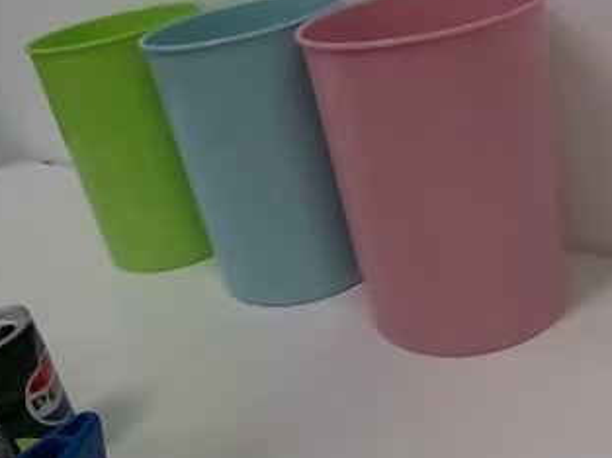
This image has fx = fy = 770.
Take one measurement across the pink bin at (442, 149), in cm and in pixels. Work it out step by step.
True size ≈ 14.0 cm
Edges: (340, 183), (554, 158)
Apparent size = √((554 - 340)² + (183 - 158)²) = 215 px
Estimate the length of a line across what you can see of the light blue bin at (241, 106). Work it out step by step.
True size ≈ 26.3 cm
Edges: (237, 4), (287, 303)
Apparent size = √((287 - 237)² + (303 - 4)²) = 303 px
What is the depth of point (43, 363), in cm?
47.3
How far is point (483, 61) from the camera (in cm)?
43.5
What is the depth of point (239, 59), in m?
0.531
